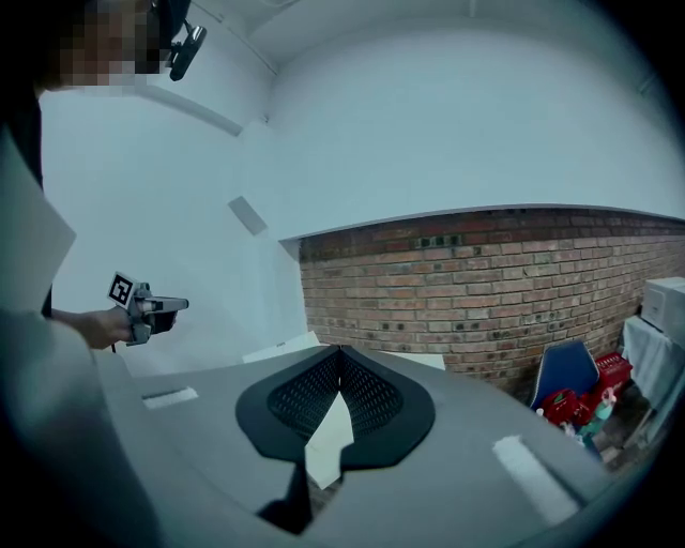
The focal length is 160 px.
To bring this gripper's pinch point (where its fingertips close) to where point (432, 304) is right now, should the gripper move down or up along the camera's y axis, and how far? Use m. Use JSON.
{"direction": "down", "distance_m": 0.117}

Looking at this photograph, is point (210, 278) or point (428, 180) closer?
point (428, 180)

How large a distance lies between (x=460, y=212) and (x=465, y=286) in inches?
13.21

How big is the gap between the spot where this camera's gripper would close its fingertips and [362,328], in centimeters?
80.1

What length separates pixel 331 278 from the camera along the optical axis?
91.4 cm

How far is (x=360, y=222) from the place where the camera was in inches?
26.09

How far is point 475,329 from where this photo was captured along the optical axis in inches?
24.10

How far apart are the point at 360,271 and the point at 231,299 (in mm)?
690

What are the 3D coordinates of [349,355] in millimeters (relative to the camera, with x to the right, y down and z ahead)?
(3, 53, 90)

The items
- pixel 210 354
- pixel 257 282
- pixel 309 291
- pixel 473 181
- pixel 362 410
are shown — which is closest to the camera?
pixel 362 410

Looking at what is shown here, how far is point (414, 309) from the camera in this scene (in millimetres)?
734

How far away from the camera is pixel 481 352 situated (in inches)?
23.53

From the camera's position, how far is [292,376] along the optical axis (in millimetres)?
66

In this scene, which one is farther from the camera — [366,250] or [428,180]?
[366,250]

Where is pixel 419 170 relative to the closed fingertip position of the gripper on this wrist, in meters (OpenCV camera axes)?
(0.300, -0.437, 0.436)

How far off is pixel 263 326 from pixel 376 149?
3.549ft

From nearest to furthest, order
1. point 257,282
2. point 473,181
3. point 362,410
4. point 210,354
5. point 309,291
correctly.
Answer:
point 362,410
point 473,181
point 210,354
point 257,282
point 309,291

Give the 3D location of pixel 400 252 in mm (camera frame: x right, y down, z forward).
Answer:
(271, -79, 746)

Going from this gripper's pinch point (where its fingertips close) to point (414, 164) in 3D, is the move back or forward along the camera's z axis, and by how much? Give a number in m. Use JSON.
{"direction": "forward", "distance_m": 0.439}

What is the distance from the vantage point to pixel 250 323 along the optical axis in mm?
801

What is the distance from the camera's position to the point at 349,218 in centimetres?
68.1

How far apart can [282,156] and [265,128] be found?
0.808ft

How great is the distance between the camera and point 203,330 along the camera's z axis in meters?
0.586

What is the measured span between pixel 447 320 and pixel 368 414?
0.785m

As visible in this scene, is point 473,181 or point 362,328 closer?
point 473,181

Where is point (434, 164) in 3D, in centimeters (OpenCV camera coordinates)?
(34.9, -40.5, 51.5)

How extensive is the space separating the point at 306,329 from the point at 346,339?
0.283m
